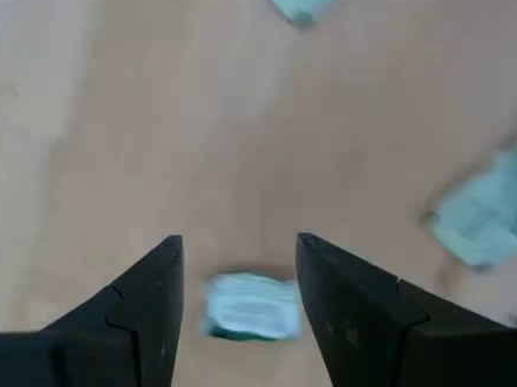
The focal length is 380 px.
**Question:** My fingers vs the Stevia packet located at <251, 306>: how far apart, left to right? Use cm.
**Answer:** Looks like 1.3 centimeters to the right.

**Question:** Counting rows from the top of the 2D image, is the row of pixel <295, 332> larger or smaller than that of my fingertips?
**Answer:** The row number is larger for pixel <295, 332>.

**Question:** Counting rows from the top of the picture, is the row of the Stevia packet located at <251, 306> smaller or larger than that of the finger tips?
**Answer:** The row number is larger for the Stevia packet located at <251, 306>.

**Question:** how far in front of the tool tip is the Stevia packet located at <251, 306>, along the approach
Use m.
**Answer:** The Stevia packet located at <251, 306>: 0.052 meters.

